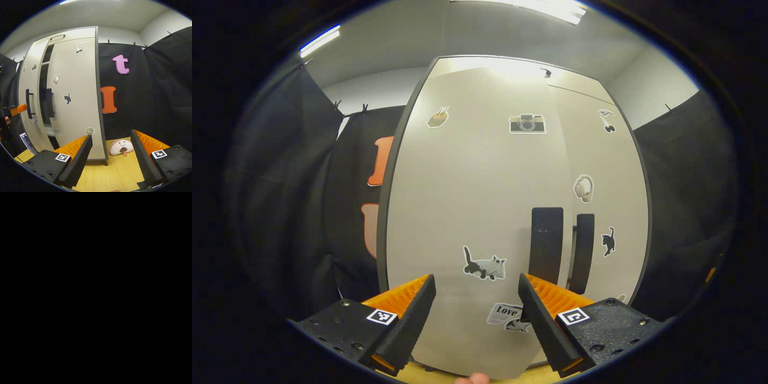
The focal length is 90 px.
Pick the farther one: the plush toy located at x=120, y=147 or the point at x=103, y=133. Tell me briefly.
The plush toy located at x=120, y=147, I'd say.
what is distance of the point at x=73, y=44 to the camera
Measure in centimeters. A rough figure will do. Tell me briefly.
39 centimeters.
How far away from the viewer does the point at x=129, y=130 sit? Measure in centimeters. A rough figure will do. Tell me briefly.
Approximately 94 centimeters.
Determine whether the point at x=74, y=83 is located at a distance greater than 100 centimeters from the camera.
No
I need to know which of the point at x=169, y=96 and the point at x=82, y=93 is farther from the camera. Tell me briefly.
Farther: the point at x=169, y=96
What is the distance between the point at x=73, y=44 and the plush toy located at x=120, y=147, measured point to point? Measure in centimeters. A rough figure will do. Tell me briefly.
It's about 89 centimeters.
